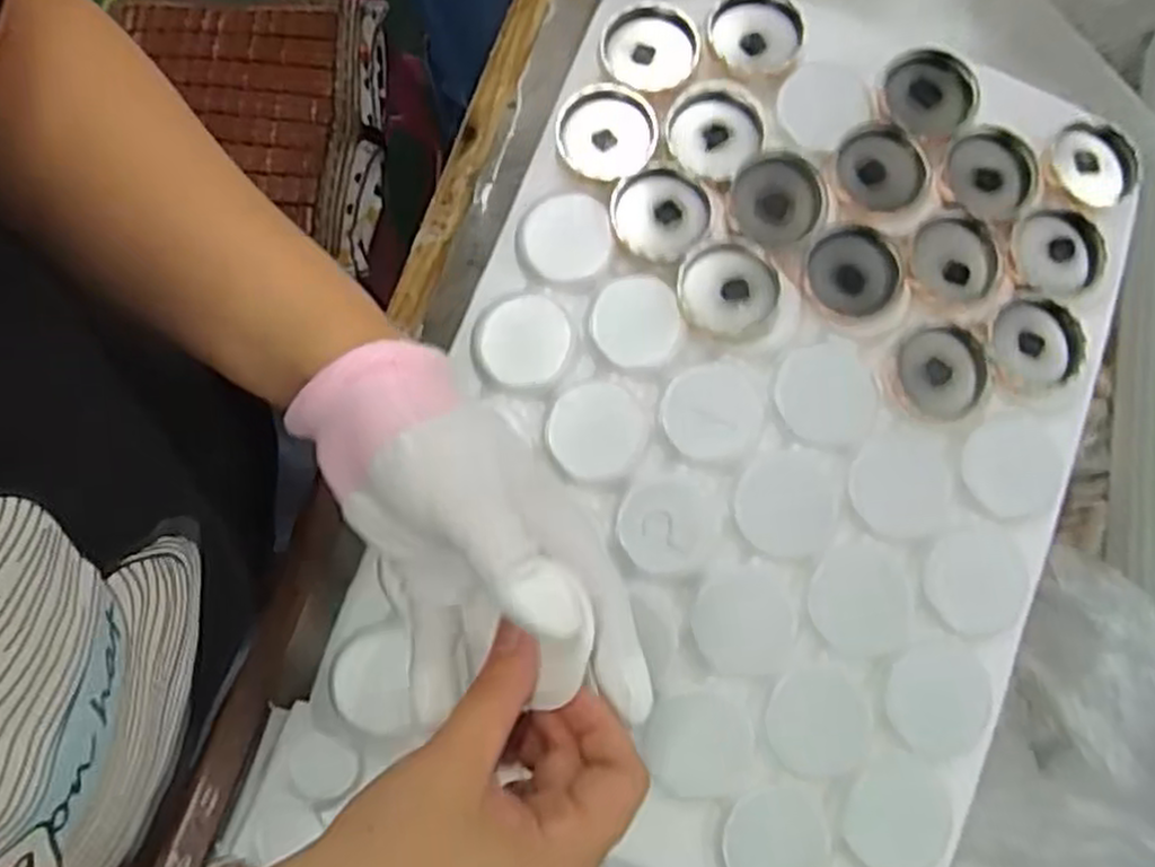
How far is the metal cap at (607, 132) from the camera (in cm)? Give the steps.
Edges: (554, 132), (658, 132)
Real size ≈ 5.2 cm
Apparent size = 658 - 554 = 104 px
Focal length ≈ 830 px
Distance = focal length × real size / apparent size = 830 × 5.2 / 104 = 41.5 cm
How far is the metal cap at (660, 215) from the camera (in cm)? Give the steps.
Edges: (610, 215), (711, 215)
Real size ≈ 4.9 cm
Apparent size = 711 - 610 = 101 px
Distance = focal length × real size / apparent size = 830 × 4.9 / 101 = 40.3 cm
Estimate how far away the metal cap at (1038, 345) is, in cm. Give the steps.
Edges: (990, 344), (1085, 344)
Real size ≈ 4.6 cm
Apparent size = 1085 - 990 = 95 px
Distance = focal length × real size / apparent size = 830 × 4.6 / 95 = 40.2 cm
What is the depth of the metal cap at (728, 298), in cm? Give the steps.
Edges: (676, 290), (780, 290)
Real size ≈ 5.0 cm
Apparent size = 780 - 676 = 104 px
Distance = focal length × real size / apparent size = 830 × 5.0 / 104 = 39.9 cm
